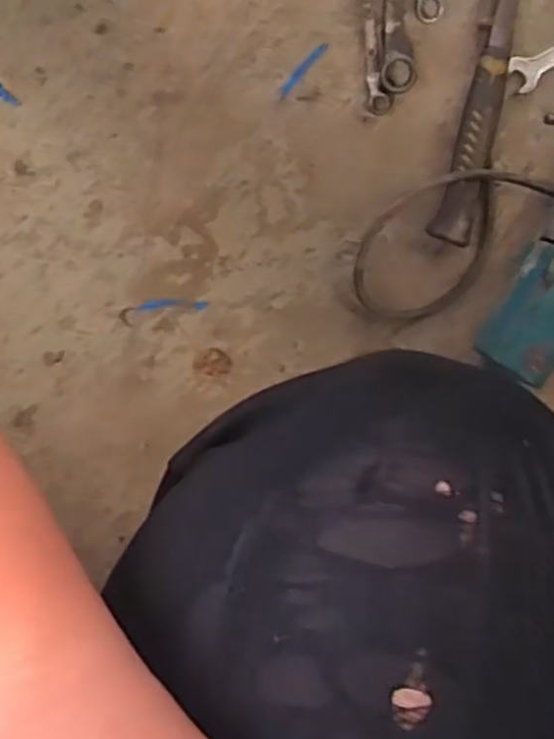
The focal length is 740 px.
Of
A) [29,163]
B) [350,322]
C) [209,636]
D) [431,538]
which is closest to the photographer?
[431,538]

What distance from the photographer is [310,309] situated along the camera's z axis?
0.670 metres

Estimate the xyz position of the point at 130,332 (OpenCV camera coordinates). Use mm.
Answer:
(-130, -35, 661)

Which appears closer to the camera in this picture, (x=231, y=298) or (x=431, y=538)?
(x=431, y=538)

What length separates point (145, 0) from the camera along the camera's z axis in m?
0.598

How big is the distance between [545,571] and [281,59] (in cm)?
52.4

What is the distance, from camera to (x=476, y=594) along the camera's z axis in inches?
8.30

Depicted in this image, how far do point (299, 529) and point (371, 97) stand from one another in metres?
0.501

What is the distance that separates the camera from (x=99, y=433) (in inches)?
27.07

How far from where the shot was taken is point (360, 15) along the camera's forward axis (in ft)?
2.020

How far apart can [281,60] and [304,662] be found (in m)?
0.531

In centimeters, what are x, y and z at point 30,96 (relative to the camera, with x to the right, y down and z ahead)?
(-21.0, -23.2, 60.2)

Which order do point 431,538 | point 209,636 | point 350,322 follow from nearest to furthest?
point 431,538 < point 209,636 < point 350,322

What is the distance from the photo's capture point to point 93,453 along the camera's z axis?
0.691 m

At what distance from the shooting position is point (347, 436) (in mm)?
227

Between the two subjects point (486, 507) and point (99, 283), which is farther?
point (99, 283)

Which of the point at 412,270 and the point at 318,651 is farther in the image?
the point at 412,270

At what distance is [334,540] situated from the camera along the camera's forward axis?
21.8 centimetres

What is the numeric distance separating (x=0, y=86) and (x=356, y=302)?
358 millimetres

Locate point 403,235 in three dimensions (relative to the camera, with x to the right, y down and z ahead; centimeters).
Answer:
(11.2, -12.0, 64.9)

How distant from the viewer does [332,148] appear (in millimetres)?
648

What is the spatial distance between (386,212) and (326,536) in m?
0.461

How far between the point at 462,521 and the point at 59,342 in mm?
505
